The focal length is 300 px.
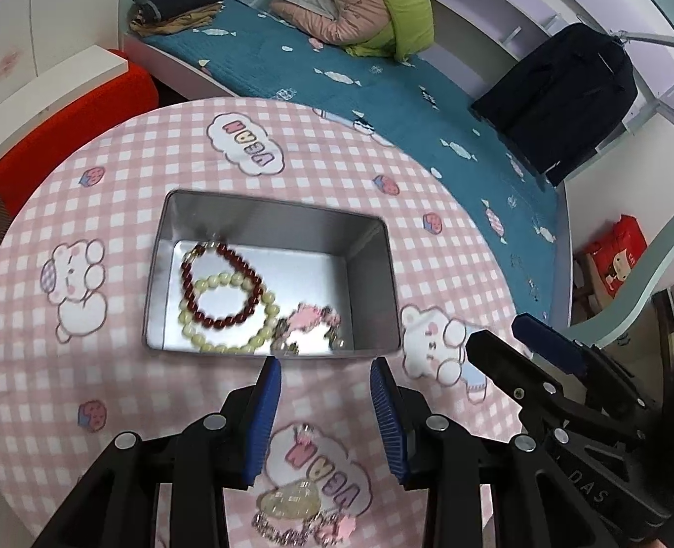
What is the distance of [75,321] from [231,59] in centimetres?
92.9

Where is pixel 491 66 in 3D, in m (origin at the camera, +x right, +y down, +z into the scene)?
(0.818, -1.097, 1.160)

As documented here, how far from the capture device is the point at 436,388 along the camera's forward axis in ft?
0.81

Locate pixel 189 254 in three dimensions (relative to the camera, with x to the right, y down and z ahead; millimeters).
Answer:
(-106, -15, 201)

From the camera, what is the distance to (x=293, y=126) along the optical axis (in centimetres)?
30.3

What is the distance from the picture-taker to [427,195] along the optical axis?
1.125 feet

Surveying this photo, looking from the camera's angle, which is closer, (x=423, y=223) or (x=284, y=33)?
(x=423, y=223)

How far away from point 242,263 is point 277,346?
0.07 m

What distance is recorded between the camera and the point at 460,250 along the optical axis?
33.0 cm

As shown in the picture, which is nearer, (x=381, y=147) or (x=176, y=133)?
(x=176, y=133)

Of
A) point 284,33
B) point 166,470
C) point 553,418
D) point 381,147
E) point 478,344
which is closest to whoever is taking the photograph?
point 166,470

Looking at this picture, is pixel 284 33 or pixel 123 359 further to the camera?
pixel 284 33

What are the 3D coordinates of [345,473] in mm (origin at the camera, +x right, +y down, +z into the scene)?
(8, 147, 190)

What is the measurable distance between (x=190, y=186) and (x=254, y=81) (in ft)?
2.28

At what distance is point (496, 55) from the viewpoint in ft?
3.59

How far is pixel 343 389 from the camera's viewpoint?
0.710ft

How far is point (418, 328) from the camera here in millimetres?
264

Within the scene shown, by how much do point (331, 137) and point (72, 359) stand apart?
326 mm

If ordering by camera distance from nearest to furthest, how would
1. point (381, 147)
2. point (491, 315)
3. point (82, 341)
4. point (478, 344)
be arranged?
point (478, 344)
point (82, 341)
point (491, 315)
point (381, 147)

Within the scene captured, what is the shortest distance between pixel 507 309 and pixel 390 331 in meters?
0.23

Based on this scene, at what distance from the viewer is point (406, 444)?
70 millimetres

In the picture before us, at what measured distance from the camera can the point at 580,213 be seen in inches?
52.65

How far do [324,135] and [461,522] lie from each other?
34.3cm
